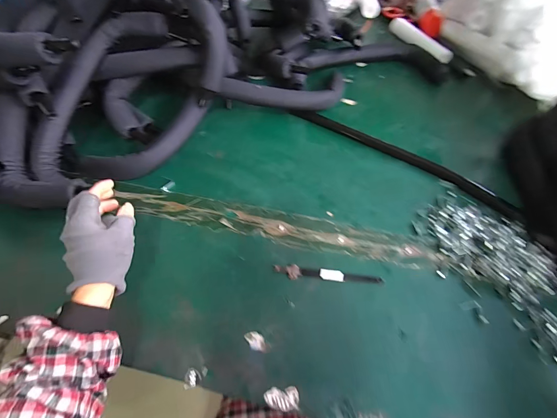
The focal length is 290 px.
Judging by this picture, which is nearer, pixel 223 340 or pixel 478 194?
pixel 223 340

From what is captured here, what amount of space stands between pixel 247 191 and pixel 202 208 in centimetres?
9.4

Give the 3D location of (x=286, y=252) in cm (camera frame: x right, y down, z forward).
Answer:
(1.5, 7.4, 49.2)

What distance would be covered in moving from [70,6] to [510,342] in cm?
91.4

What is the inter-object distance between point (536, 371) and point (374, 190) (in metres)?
0.358

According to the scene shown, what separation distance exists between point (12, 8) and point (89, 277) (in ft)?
1.648

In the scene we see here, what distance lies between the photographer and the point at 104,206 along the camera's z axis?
42.6 centimetres

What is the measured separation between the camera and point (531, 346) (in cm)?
40.1

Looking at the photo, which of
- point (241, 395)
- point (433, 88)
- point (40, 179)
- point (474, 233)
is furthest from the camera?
point (433, 88)

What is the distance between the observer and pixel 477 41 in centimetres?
74.4

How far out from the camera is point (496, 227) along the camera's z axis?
0.485 meters

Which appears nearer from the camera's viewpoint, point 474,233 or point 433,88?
point 474,233

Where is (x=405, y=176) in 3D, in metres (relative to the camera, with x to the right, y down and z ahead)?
(0.261, -0.067, 0.579)

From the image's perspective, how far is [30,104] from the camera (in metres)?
0.547

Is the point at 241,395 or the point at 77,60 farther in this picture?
the point at 77,60

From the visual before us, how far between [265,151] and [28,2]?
0.474m

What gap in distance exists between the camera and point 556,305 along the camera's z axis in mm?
424

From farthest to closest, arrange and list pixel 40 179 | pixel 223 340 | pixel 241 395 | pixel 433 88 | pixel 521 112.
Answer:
pixel 433 88 > pixel 521 112 > pixel 40 179 > pixel 223 340 > pixel 241 395

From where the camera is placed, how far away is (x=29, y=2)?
0.505 metres

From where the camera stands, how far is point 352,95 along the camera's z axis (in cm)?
74.1

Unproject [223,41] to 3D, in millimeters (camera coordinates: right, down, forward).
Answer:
(-108, -333, 575)

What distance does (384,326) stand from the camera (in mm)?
424

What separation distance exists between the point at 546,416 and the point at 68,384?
57.5 centimetres
